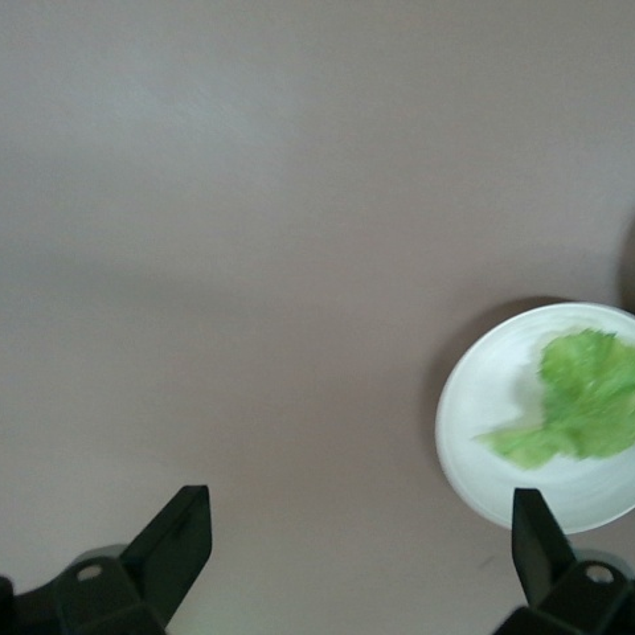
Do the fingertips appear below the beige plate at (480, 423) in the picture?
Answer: yes
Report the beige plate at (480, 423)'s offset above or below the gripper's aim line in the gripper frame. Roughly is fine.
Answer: down: 6 centimeters
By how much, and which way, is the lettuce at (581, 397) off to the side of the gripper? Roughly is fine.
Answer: right: 18 centimeters
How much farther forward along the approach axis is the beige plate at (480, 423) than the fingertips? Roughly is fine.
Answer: 31 centimeters
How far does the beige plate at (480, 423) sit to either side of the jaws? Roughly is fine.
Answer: right: 9 centimeters
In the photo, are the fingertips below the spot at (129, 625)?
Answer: no
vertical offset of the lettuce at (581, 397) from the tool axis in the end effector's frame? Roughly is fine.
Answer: down: 3 centimeters
